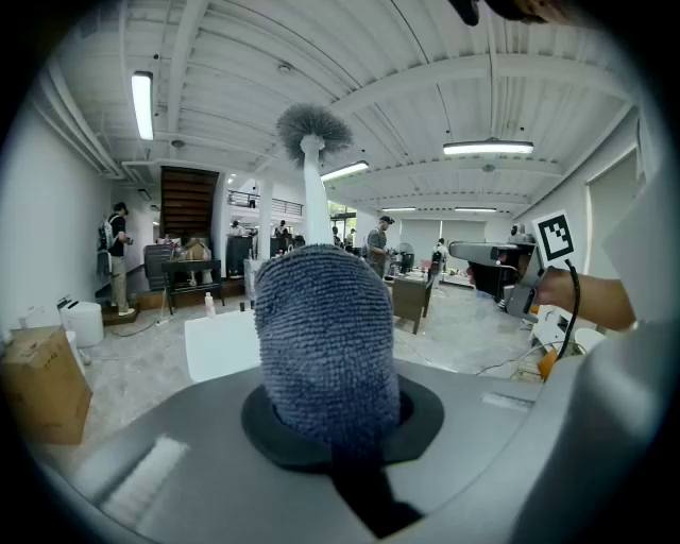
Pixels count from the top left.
viewer distance to the spot at pixel (324, 177): 9 feet
estimated 3D distance, the spot at pixel (479, 258) to the spot at pixel (324, 177): 11 feet
